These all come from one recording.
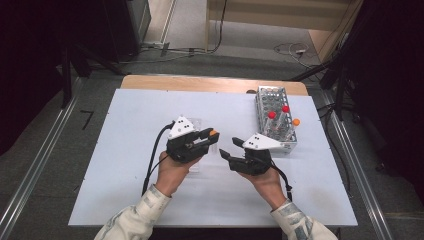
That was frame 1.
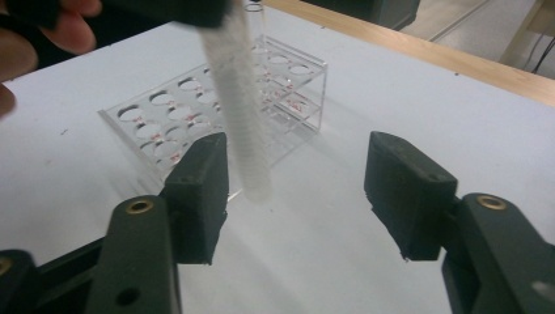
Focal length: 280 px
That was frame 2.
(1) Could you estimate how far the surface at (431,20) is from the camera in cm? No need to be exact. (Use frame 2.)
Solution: ~200 cm.
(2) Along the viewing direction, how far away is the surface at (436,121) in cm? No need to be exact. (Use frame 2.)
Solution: ~28 cm.
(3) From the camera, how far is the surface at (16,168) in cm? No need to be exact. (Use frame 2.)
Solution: ~26 cm.
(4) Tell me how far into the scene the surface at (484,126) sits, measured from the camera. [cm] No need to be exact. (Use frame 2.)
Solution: ~27 cm.
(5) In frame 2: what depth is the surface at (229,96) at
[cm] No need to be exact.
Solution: ~11 cm.
